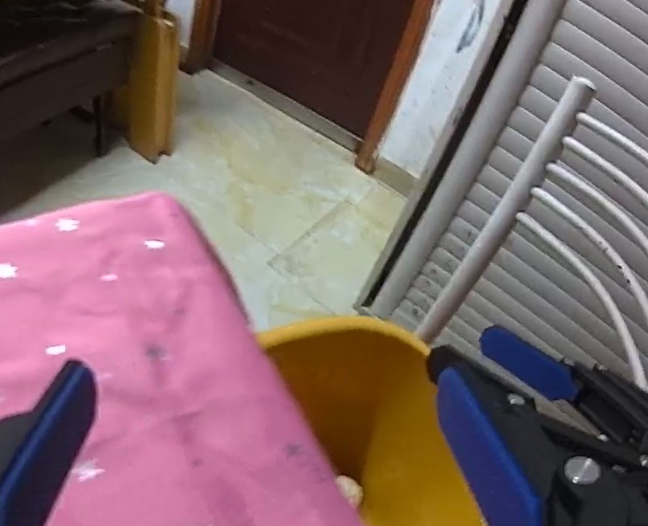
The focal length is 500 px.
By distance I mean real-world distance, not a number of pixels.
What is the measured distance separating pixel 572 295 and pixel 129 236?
83.7cm

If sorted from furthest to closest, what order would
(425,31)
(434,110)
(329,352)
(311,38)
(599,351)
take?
(311,38)
(434,110)
(425,31)
(599,351)
(329,352)

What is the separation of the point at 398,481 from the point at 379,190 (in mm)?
1298

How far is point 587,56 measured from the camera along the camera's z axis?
64.7cm

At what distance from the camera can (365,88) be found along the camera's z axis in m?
1.620

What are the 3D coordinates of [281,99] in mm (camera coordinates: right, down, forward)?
(-156, -630, 1830)

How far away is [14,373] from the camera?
196mm

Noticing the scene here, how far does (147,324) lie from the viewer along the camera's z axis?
0.238 meters

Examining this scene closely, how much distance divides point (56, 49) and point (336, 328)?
38.67 inches

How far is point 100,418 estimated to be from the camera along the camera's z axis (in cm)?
19.8

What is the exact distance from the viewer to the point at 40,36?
91.5cm

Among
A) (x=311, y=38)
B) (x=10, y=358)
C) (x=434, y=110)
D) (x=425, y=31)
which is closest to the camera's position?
(x=10, y=358)

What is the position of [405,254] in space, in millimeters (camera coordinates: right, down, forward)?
(173, -18, 1034)

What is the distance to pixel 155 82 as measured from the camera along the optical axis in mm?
1253

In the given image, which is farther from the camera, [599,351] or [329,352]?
[599,351]

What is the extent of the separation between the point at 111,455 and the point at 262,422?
0.072 meters

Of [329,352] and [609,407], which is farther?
[329,352]

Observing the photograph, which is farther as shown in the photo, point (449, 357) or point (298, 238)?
point (298, 238)

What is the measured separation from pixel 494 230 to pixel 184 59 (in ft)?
5.594

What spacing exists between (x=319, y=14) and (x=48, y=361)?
1.626 m

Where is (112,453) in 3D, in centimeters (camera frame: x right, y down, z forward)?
(-9.0, 8.4, 19.0)

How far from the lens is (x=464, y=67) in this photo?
4.437 feet

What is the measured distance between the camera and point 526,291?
0.918 m
